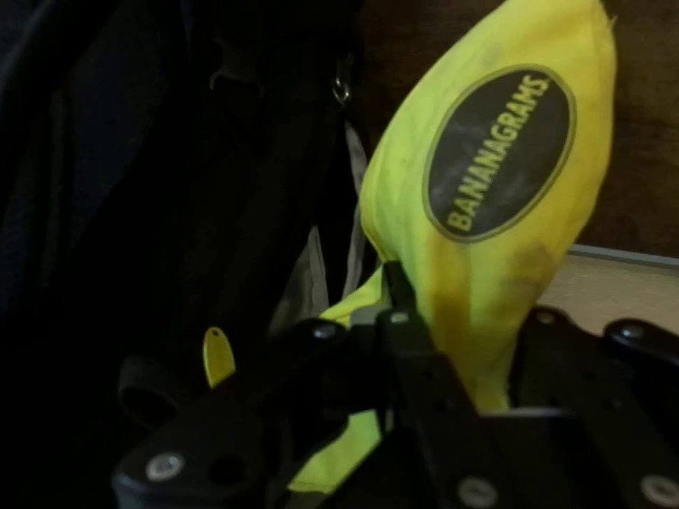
Comparing point column 607, row 201 with point column 566, row 64, the nearer to the camera is point column 566, row 64.
The range from the camera to point column 460, row 363 is 13.1 centimetres.
In the depth comparison of point column 637, row 284 and point column 0, row 53, the closer one is point column 0, row 53.
Point column 670, row 476 has a depth from the camera of 7.0 centimetres.
The distance from point column 460, row 363 to point column 607, row 201 is 26.9 centimetres.
The camera is separated from point column 235, row 389 by 9.9 centimetres.
In the real scene, point column 670, row 476 and point column 637, row 284 are separated by 31.8 centimetres, point to point.
